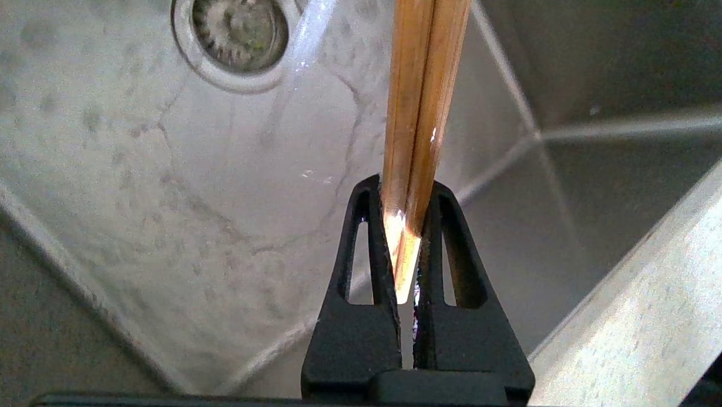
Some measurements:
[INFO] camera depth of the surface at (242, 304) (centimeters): 37
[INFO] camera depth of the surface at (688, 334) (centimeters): 26
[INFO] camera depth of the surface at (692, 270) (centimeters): 27
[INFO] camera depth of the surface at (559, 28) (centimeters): 36
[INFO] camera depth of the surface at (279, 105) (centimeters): 38
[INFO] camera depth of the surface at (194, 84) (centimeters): 36
